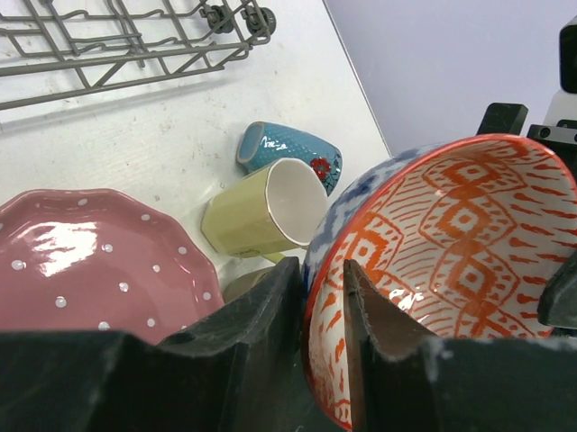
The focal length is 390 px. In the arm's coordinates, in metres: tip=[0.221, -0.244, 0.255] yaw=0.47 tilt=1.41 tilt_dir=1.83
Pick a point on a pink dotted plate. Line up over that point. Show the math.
Pink dotted plate: at (77, 261)
Where the gripper would land: (98, 317)
Gap right in the image: about -0.022 m
Gap up in the image: about 0.034 m
Image right, in the arm's axes = (cos(yaw), sin(yaw)) = (cos(0.47), sin(0.47)) = (0.892, 0.453)
Image up, in the arm's axes = (-sin(yaw), cos(yaw)) = (-0.453, 0.892)
Move = gap right * image right + gap up * image up = -0.022 * (0.892, 0.453) + 0.034 * (-0.453, 0.892) = (-0.035, 0.020) m
Target = tip + move = (0.221, -0.244) + (-0.035, 0.020) = (0.186, -0.224) m
Length of the move = sqrt((-0.035)^2 + 0.020^2) = 0.040 m
Already lined up (within 0.02 m)? 0.040 >= 0.02, so no
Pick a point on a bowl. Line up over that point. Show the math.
Bowl: at (456, 220)
Where the gripper would land: (98, 317)
Gap right in the image: about 0.049 m
Gap up in the image: about 0.027 m
Image right, in the arm's axes = (cos(yaw), sin(yaw)) = (cos(0.47), sin(0.47)) = (0.892, 0.453)
Image up, in the arm's axes = (-sin(yaw), cos(yaw)) = (-0.453, 0.892)
Move = gap right * image right + gap up * image up = 0.049 * (0.892, 0.453) + 0.027 * (-0.453, 0.892) = (0.031, 0.046) m
Target = tip + move = (0.221, -0.244) + (0.031, 0.046) = (0.252, -0.198) m
Length of the move = sqrt(0.031^2 + 0.046^2) = 0.055 m
Already lined up (within 0.02 m)? 0.055 >= 0.02, so no
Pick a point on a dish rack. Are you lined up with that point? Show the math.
Dish rack: at (48, 62)
Where the gripper would land: (98, 317)
Gap right in the image: about -0.073 m
Gap up in the image: about 0.199 m
Image right, in the arm's axes = (cos(yaw), sin(yaw)) = (cos(0.47), sin(0.47)) = (0.892, 0.453)
Image up, in the arm's axes = (-sin(yaw), cos(yaw)) = (-0.453, 0.892)
Move = gap right * image right + gap up * image up = -0.073 * (0.892, 0.453) + 0.199 * (-0.453, 0.892) = (-0.155, 0.144) m
Target = tip + move = (0.221, -0.244) + (-0.155, 0.144) = (0.066, -0.100) m
Length of the move = sqrt((-0.155)^2 + 0.144^2) = 0.212 m
Lined up (within 0.02 m)? 0.212 >= 0.02, so no
